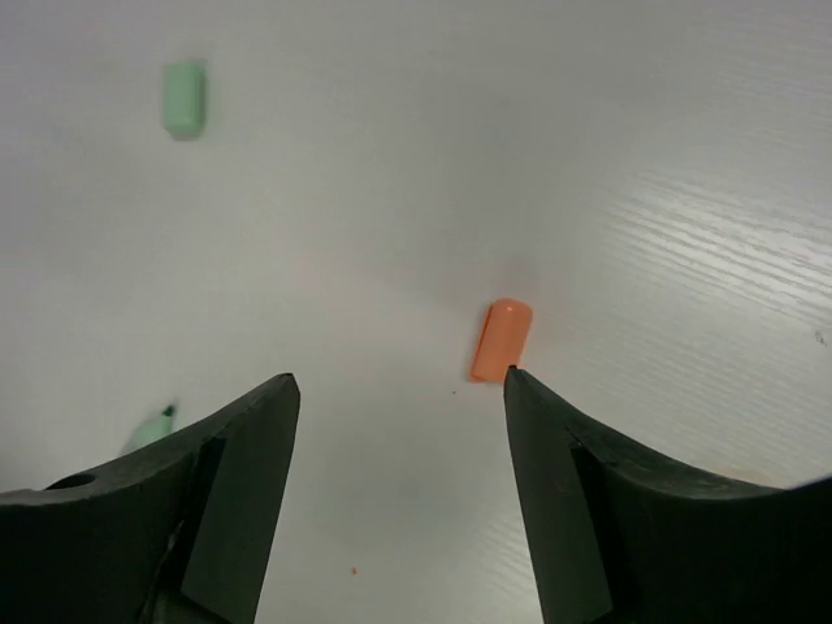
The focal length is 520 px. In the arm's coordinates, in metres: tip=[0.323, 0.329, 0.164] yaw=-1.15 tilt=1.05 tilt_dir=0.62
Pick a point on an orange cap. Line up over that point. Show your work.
Orange cap: at (507, 325)
Spot straight below the gripper: (481, 384)
Offset right in the picture ≈ 0.014 m
Offset up in the picture ≈ 0.028 m
Picture right, in the arm's axes = (cos(yaw), sin(yaw)) = (cos(-1.15), sin(-1.15)) = (0.408, -0.913)
Picture up, in the arm's axes = (-sin(yaw), cos(yaw)) = (0.913, 0.408)
Move = offset right · picture right + offset up · picture up = 0.014 · (0.408, -0.913) + 0.028 · (0.913, 0.408) = (0.031, -0.001) m
Goal = tip + move = (0.323, 0.329) + (0.031, -0.001) = (0.354, 0.328) m
Distance to move = √(0.031² + (-0.001)²) = 0.031 m
Lined up before moving (within 0.02 m)? 0.031 ≥ 0.02, so no
